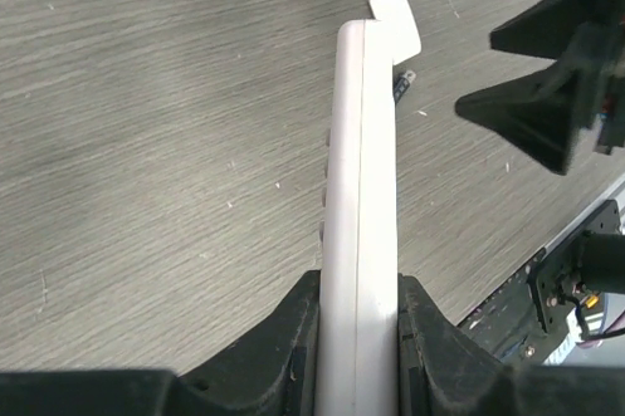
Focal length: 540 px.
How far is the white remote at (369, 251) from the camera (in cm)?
11.7
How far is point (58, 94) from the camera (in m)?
0.249
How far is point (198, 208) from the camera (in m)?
0.297
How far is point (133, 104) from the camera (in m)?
0.273
